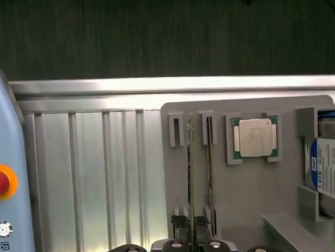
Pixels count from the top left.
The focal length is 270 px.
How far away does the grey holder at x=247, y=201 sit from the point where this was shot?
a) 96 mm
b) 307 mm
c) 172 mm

b

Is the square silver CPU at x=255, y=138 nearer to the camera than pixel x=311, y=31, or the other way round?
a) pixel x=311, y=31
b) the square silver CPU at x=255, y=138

b

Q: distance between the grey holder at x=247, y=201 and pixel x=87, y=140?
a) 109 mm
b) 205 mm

b

